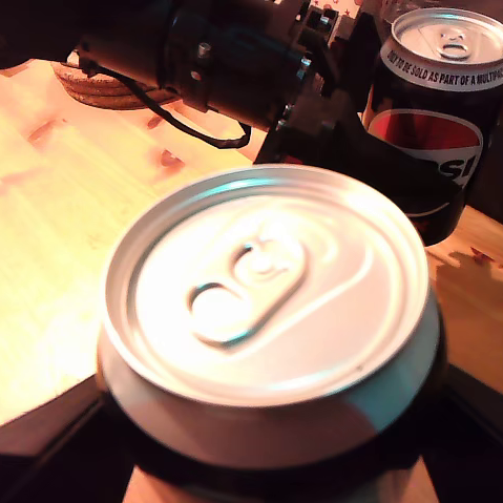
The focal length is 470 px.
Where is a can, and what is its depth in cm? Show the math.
Position in the image: (445, 65)
Endpoints: (378, 61), (498, 112)
Apparent size = √((498 − 378)² + (112 − 61)²) = 130 px
True size ≈ 5.8 cm
Depth = focal length × true size ÷ apparent size = 470 × 5.8 ÷ 130 = 21.0 cm
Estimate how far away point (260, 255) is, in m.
0.080
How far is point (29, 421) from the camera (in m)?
0.087
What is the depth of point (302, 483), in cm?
6.5
